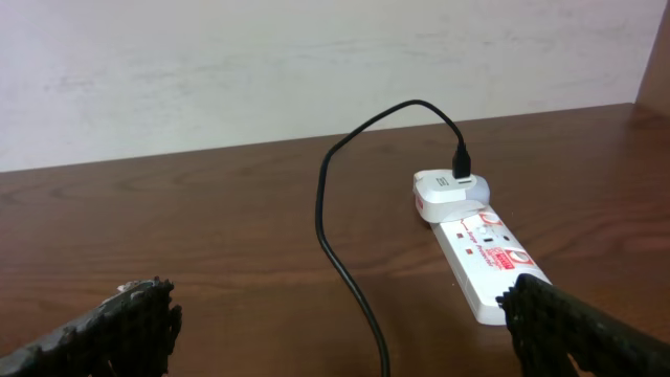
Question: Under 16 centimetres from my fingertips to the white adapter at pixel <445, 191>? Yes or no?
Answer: No

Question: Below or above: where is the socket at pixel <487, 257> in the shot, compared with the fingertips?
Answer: The socket at pixel <487, 257> appears above the fingertips in the shot.

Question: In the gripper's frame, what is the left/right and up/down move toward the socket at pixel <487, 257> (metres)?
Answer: Move the gripper 0.132 metres to the right and 0.104 metres down.

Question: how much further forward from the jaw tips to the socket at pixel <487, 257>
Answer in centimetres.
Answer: 16.8 centimetres more.

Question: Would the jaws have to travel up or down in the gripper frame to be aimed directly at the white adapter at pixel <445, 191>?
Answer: It's down.

